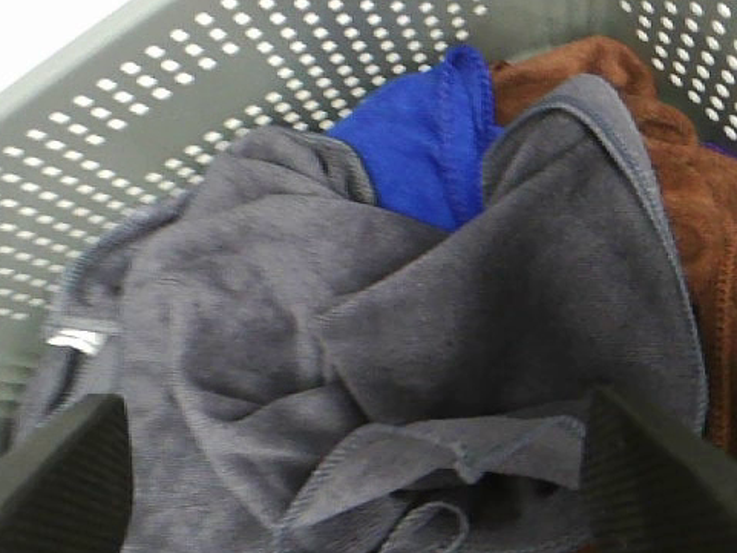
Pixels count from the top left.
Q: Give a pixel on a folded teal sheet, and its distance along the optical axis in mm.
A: Folded teal sheet not visible
